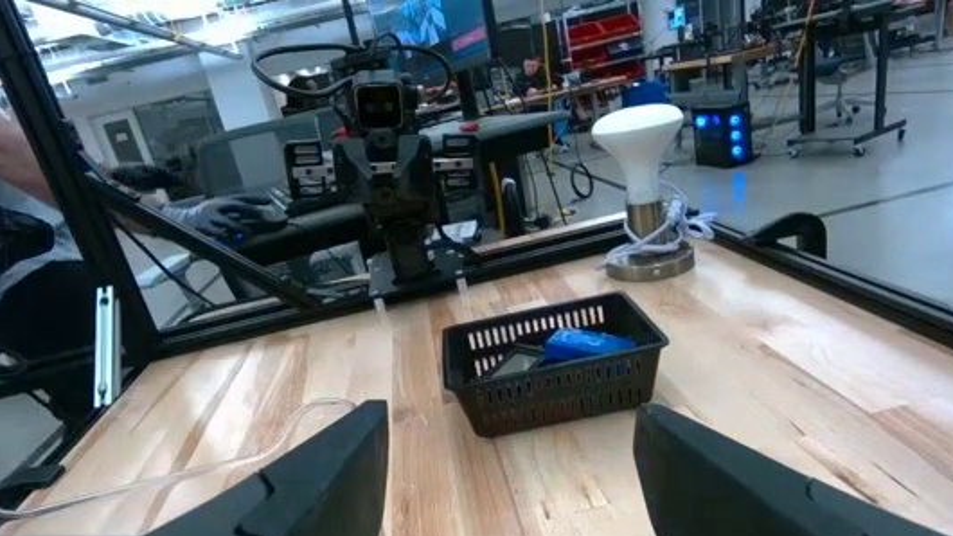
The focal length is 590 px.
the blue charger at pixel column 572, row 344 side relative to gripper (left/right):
right
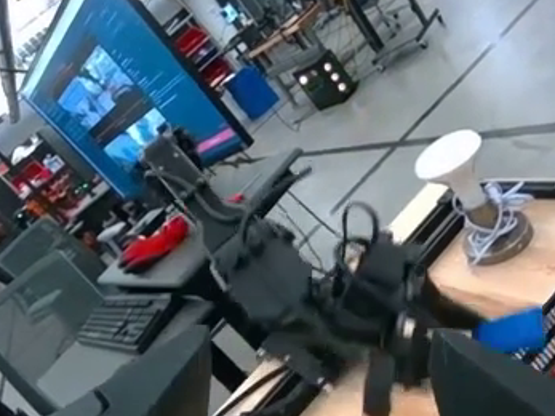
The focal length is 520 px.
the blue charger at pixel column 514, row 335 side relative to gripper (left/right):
right
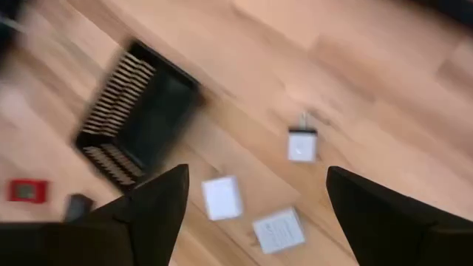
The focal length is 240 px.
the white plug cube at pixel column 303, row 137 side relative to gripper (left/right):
right
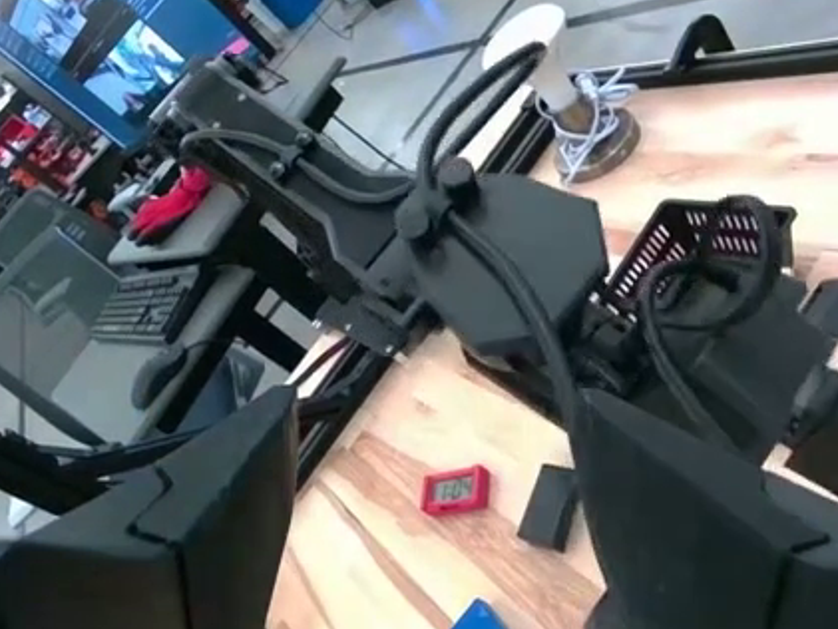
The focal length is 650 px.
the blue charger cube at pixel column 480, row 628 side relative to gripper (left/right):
right
